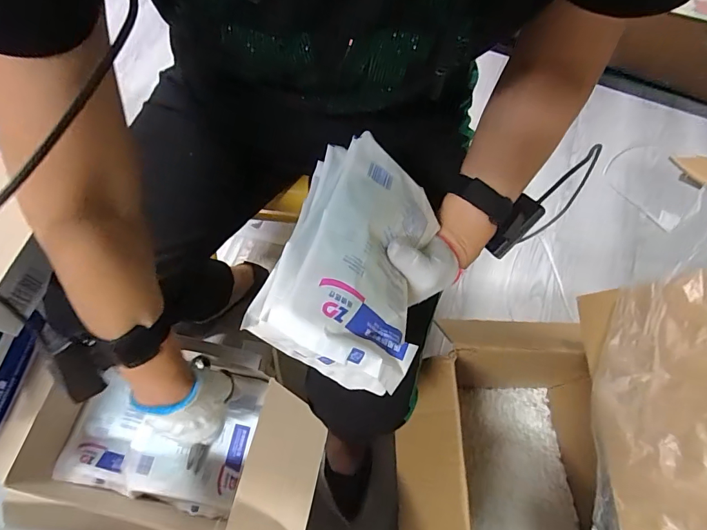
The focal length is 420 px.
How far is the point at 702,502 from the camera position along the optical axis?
15.26 inches

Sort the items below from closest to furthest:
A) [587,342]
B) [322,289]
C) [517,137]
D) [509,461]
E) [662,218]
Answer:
[322,289] < [517,137] < [587,342] < [509,461] < [662,218]

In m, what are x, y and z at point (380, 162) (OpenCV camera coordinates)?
(0.022, -0.085, 0.347)

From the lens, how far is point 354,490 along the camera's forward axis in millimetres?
773

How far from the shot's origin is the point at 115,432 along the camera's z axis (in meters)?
0.612

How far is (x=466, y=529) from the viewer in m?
0.477

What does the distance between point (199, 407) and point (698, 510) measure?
50.6cm

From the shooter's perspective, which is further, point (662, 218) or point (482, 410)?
point (662, 218)

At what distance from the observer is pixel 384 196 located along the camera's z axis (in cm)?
34.1

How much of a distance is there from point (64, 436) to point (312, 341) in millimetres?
519

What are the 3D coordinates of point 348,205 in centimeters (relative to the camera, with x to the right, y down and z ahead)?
(-0.4, -4.5, 31.2)

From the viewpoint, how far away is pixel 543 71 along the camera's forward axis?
1.152 feet

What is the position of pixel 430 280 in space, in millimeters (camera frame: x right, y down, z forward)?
(68, 13, 368)

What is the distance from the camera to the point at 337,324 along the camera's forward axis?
0.284 m

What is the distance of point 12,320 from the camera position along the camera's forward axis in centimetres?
55.6

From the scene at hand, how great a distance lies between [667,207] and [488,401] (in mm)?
750

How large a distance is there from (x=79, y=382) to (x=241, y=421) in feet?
0.928

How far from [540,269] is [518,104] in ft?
2.413

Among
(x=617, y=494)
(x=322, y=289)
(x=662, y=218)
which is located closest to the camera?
(x=322, y=289)

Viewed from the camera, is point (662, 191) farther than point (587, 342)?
Yes

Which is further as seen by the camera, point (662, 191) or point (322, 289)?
point (662, 191)

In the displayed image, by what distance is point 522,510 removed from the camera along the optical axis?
0.740 metres

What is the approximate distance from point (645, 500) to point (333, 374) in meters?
0.356
